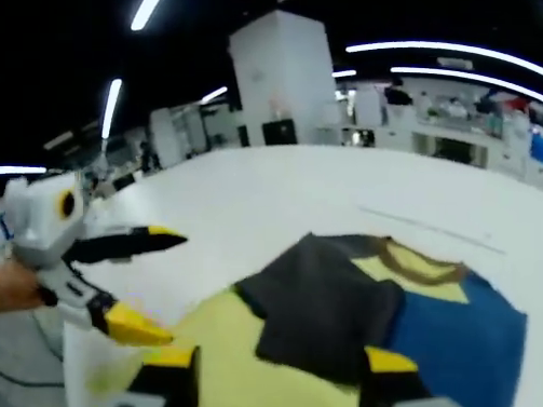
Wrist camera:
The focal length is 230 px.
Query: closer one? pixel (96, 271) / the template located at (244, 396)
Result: template located at (244, 396)
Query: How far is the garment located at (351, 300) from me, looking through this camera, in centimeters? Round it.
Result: 21
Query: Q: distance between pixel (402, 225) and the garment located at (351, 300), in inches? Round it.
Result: 8
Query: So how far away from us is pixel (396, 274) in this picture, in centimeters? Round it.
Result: 23
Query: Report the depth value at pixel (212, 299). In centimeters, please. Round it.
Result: 26
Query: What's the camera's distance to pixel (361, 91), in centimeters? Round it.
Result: 206
